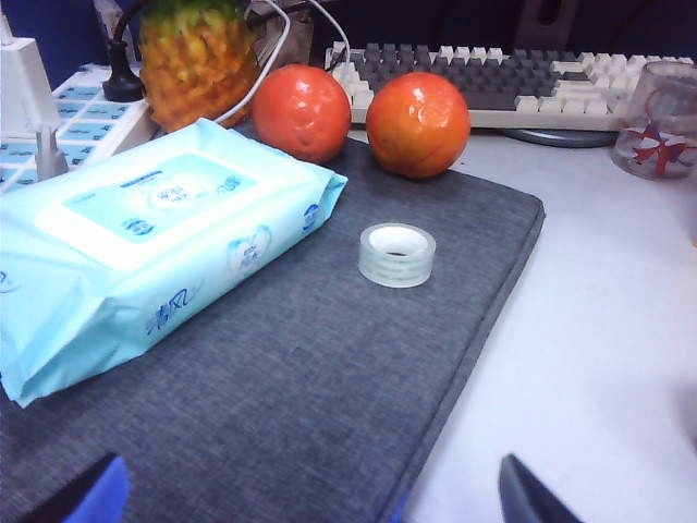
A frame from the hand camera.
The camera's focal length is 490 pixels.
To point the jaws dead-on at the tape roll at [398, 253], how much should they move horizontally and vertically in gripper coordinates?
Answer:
3.1 centimeters to the right and 5.8 centimeters down
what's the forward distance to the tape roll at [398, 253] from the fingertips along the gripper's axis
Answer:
Roughly 19.5 centimeters
